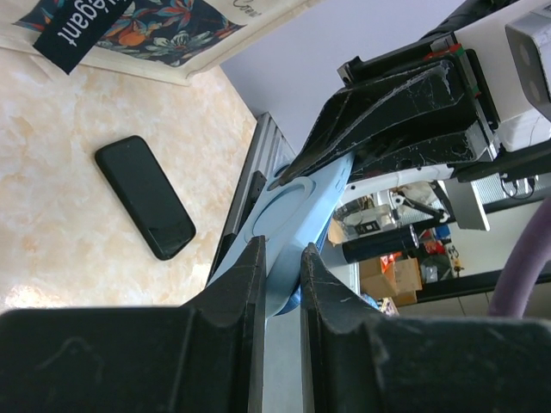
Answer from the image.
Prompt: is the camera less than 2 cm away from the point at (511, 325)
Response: no

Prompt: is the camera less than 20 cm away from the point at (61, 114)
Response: no

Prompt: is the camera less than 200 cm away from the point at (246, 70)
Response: yes

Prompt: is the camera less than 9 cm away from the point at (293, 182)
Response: no

